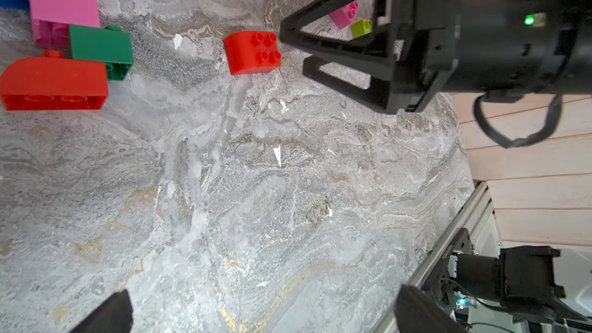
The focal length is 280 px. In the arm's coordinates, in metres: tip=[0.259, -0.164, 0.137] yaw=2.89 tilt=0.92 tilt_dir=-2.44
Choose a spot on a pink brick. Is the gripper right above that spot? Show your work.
Pink brick: pixel (60, 7)
Going straight down, the gripper lands at: (157, 258)
Offset right in the image ≈ -0.074 m
Offset up in the image ≈ 0.132 m
Image right, in the arm's axes = (cos(yaw), sin(yaw)) = (cos(2.89), sin(2.89)) = (-0.969, 0.249)
Image up, in the arm's axes = (-sin(yaw), cos(yaw)) = (-0.249, -0.969)
Move = offset right × image right + offset up × image up = -0.074 × (-0.969, 0.249) + 0.132 × (-0.249, -0.969) = (0.039, -0.146) m
New position = tip + move = (0.259, -0.164) + (0.039, -0.146) = (0.298, -0.310) m
Distance to move = √(0.039² + (-0.146)²) = 0.151 m
Lined up (within 0.02 m)? 0.151 ≥ 0.02, so no
